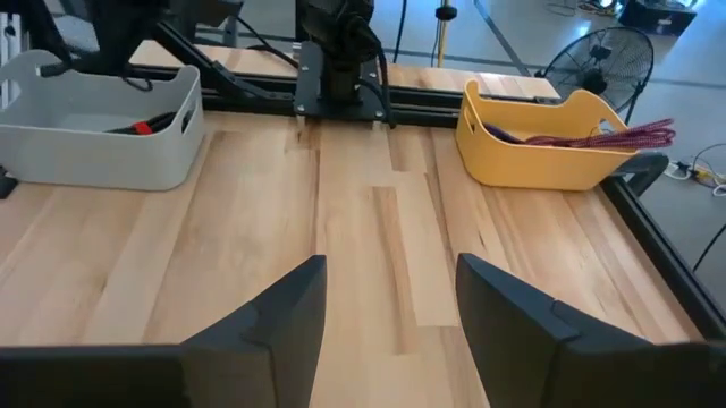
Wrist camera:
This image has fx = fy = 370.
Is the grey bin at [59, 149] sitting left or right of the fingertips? left
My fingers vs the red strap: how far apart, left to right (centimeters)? left 26.2
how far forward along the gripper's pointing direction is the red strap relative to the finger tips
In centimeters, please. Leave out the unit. 33.0
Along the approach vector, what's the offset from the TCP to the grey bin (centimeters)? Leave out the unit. 24.4
